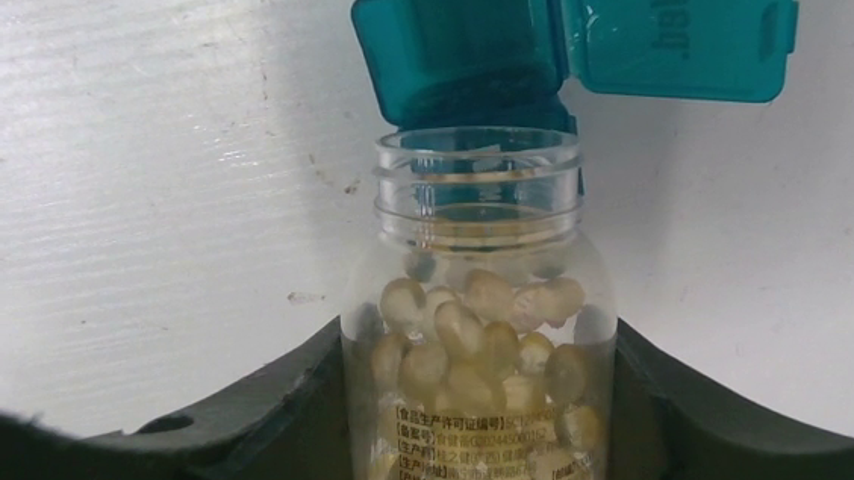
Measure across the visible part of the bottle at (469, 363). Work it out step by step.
Real size ≈ 4.8 cm
Opposite edges: (344, 363), (612, 363)
Size in pixels = 612 - 344 = 268 px
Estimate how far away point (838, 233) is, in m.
0.172
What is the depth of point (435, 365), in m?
0.093
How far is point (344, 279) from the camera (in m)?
0.175
